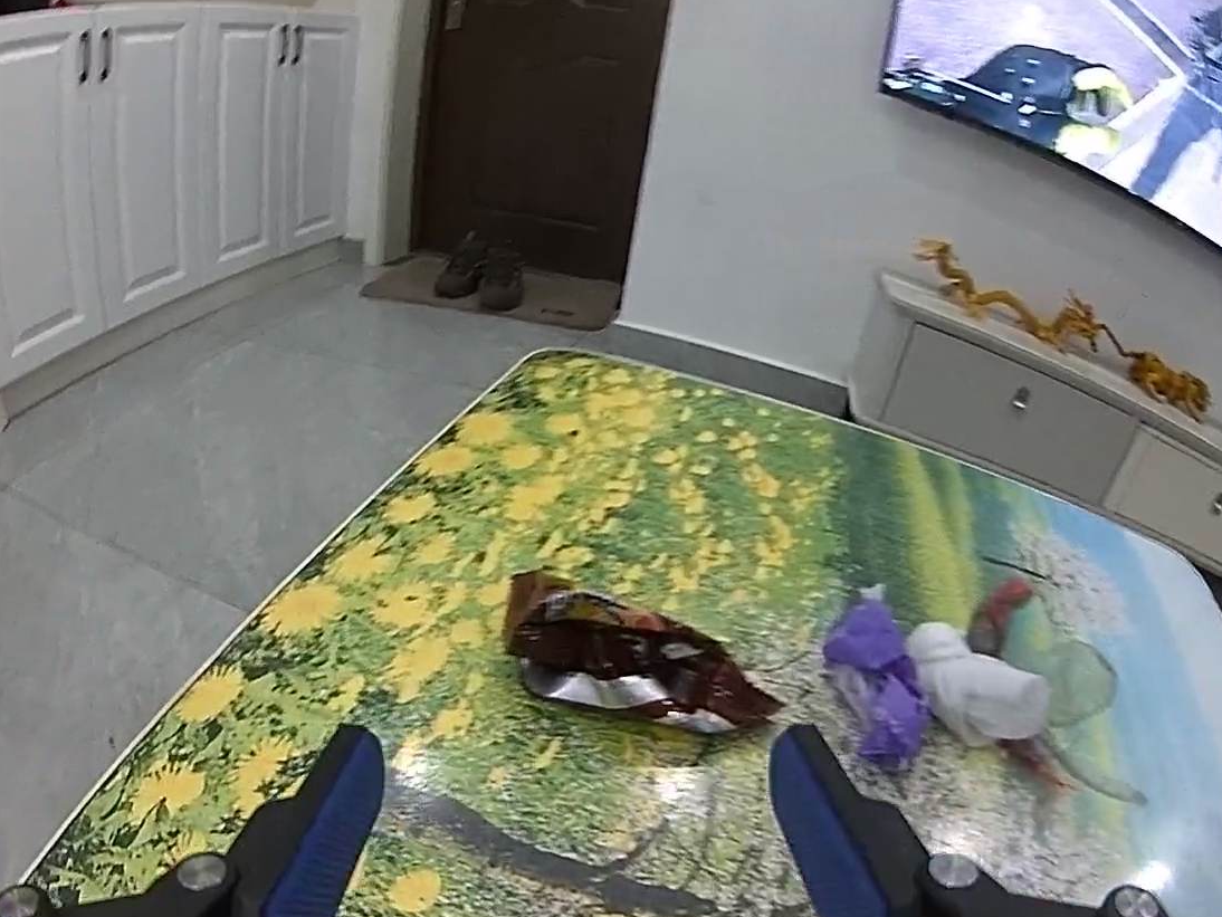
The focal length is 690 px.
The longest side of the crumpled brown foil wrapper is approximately 4.0 inches.
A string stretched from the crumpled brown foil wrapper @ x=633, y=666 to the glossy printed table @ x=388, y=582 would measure 4.5 inches.
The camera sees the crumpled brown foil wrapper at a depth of 9.4 inches.
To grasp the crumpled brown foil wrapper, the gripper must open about 1.5 inches.
